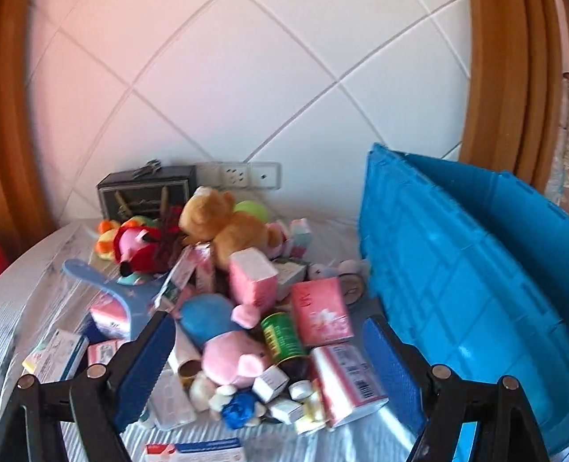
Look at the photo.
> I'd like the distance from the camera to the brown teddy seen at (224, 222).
About 46.4 centimeters.
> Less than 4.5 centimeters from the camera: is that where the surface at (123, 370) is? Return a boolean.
False
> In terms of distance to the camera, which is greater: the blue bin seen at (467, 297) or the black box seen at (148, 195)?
The black box.
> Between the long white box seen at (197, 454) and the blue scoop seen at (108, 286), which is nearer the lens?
The long white box.
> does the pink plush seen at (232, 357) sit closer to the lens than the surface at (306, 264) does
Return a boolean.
True
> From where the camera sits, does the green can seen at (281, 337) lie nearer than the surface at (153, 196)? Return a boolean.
True
